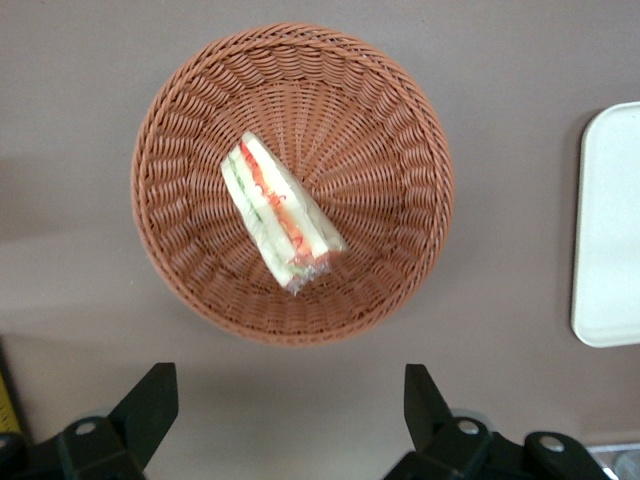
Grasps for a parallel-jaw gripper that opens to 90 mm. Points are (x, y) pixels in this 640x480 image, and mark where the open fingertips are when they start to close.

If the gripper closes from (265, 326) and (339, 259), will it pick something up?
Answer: No

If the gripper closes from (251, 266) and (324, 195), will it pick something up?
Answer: Yes

